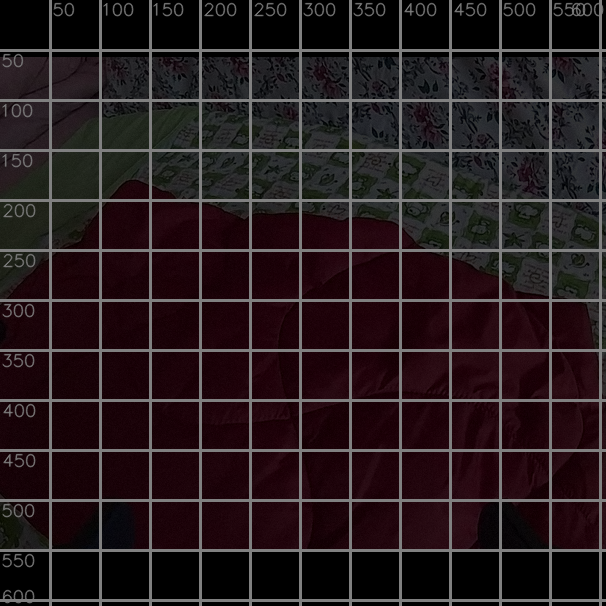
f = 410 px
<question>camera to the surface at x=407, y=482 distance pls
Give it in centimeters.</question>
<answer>16.6 centimeters.</answer>
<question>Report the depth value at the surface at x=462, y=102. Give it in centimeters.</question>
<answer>43.0 centimeters.</answer>
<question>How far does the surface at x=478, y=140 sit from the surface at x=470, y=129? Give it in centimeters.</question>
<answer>1.8 centimeters.</answer>
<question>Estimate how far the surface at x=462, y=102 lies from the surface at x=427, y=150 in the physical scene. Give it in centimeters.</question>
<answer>8.7 centimeters.</answer>
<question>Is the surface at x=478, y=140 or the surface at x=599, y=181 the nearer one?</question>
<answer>The surface at x=599, y=181.</answer>
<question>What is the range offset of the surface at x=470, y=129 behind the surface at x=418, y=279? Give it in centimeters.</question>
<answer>18.6 centimeters.</answer>
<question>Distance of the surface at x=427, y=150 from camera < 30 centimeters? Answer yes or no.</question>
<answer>No.</answer>
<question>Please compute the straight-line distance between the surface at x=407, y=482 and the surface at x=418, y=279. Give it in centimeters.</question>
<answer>13.6 centimeters.</answer>
